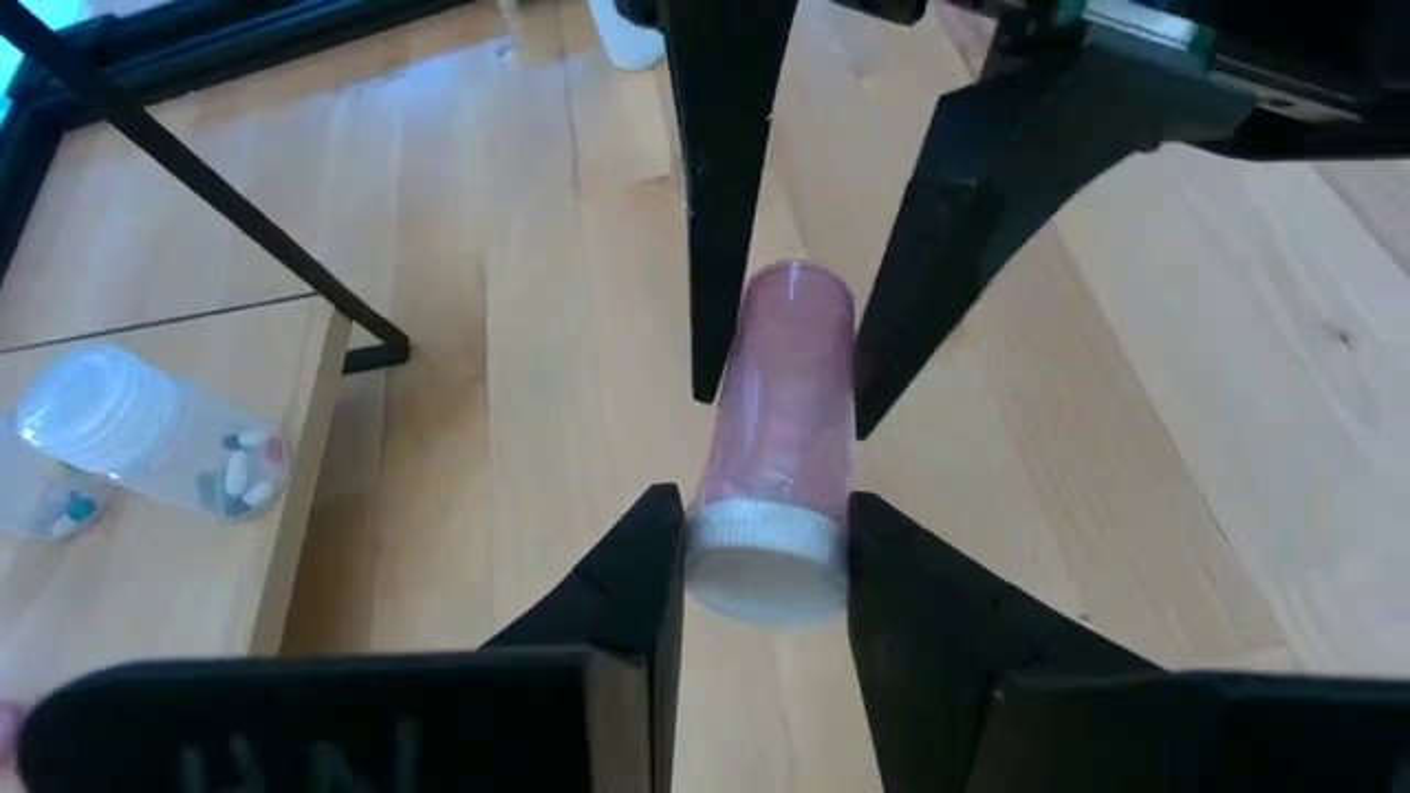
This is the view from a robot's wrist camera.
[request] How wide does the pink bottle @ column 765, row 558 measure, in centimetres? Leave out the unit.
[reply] 2.2
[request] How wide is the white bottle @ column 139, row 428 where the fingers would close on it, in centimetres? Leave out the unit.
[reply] 3.3
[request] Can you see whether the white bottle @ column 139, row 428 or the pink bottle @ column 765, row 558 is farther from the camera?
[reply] white bottle
